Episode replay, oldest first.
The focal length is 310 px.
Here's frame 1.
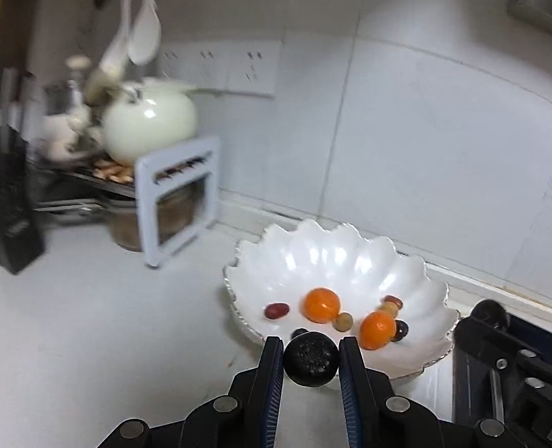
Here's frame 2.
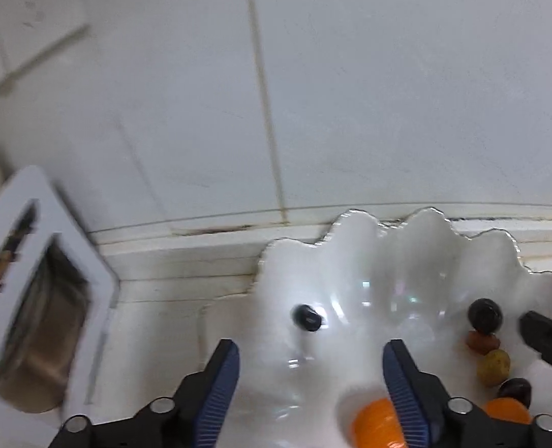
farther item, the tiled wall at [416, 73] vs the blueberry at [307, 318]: the blueberry
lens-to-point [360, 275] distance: 8.8 in
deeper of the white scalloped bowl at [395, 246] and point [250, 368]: the white scalloped bowl at [395, 246]
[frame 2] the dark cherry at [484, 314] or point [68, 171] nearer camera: the dark cherry at [484, 314]
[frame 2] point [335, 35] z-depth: 6.3 in
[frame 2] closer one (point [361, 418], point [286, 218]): point [361, 418]
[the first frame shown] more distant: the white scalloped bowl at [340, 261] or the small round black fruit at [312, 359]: the white scalloped bowl
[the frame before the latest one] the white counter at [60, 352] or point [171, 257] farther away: point [171, 257]
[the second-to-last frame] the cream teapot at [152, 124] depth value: 16.1 in
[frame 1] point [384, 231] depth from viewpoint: 18.8 in
